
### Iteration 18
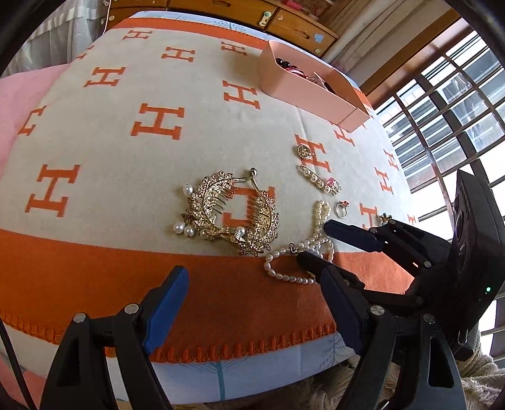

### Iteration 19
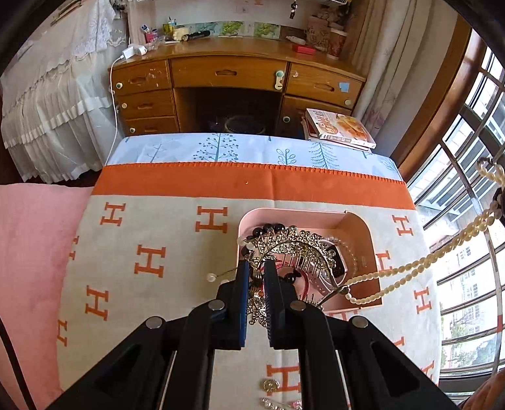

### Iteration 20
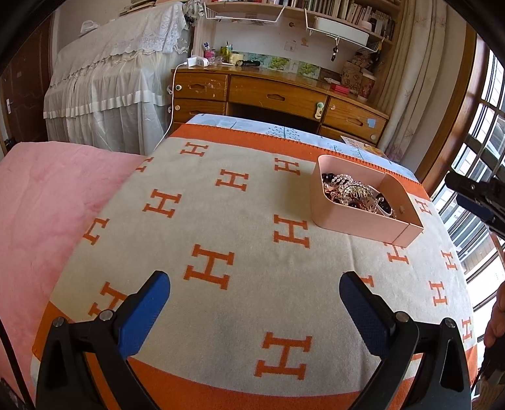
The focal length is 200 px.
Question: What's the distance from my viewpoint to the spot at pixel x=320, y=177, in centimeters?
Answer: ~25.9cm

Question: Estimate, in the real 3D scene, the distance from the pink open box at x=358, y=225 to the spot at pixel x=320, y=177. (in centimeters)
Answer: ~8.2cm

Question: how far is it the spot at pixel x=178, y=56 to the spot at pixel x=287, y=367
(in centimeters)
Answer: ~141.9cm

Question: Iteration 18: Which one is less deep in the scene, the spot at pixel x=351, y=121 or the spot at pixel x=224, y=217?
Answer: the spot at pixel x=224, y=217

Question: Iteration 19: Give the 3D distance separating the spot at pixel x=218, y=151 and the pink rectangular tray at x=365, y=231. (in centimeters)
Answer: ~28.6cm

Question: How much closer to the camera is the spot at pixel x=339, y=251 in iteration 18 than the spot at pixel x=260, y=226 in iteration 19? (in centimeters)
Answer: 8.5cm

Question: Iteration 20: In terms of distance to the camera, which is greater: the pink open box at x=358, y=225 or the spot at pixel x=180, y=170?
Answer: the spot at pixel x=180, y=170

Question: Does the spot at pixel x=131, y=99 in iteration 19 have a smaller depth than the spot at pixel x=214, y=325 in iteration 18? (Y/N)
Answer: N

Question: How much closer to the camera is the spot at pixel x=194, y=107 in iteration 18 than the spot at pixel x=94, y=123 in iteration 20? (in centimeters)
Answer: 80.0cm

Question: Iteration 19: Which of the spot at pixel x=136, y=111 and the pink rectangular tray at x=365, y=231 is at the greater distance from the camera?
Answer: the spot at pixel x=136, y=111

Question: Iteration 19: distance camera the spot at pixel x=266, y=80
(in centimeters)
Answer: ~71.9cm

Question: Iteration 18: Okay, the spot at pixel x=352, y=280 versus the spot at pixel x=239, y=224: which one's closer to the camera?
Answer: the spot at pixel x=352, y=280

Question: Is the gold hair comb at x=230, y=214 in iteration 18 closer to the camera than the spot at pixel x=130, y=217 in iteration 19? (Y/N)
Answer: Y

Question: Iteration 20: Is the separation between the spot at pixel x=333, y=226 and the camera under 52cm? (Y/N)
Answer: Y

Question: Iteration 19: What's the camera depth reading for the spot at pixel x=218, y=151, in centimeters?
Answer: ~36.7cm

